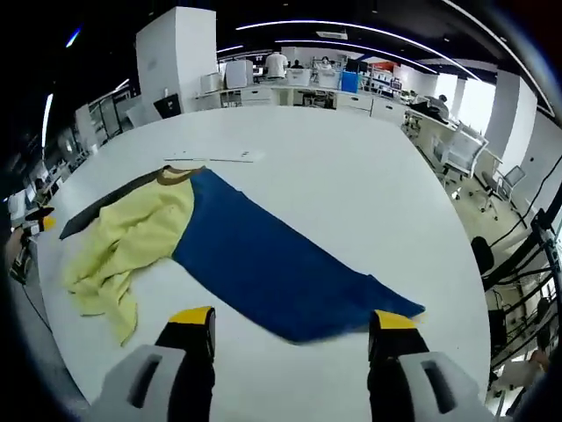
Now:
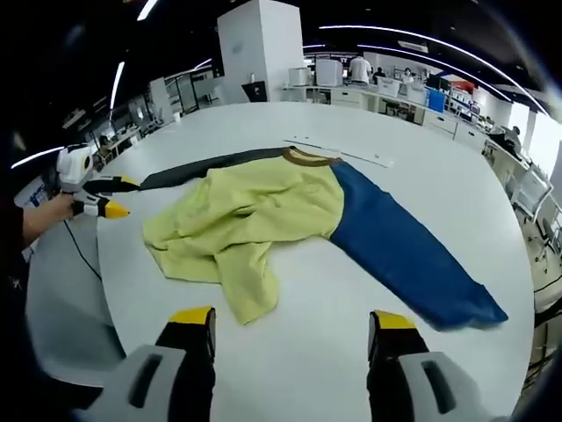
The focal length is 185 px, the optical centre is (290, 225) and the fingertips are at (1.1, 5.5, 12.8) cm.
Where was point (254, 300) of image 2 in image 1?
[122, 324]
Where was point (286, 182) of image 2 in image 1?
[149, 207]
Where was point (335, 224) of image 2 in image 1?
[176, 242]
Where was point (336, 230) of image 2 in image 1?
[176, 249]
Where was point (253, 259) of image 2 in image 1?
[113, 290]
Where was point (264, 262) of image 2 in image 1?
[124, 290]
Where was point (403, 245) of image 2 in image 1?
[244, 249]
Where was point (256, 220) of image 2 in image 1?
[119, 252]
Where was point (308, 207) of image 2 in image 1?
[158, 231]
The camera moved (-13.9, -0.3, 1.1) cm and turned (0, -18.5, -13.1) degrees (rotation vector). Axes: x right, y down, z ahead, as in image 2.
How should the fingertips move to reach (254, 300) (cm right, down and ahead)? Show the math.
Same point in image 1: (122, 324)
Lens distortion: too large to triangulate
Depth by eye ≈ 18.2 cm
Right of the camera ≈ -3.8 cm
Down from the camera ≈ 8.0 cm
From the fingertips = (right, down, depth) − fingertips = (-3.8, 8.0, 18.2) − (1.1, 5.5, 12.8) = (-4.9, 2.5, 5.4) cm
Between the fingers? no
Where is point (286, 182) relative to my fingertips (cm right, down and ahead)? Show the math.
Same point in image 1: (149, 207)
Lens distortion: too large to triangulate
Depth by eye ≈ 31.9 cm
Right of the camera = (x − centre x) × depth / focal length = (286 − 290) × 31.9 / 185 = -0.7 cm
Down from the camera = (y − centre y) × depth / focal length = (182 − 225) × 31.9 / 185 = -7.4 cm
From the fingertips = (right, down, depth) − fingertips = (-0.7, -7.4, 31.9) − (1.1, 5.5, 12.8) = (-1.8, -12.9, 19.1) cm
Between the fingers? no
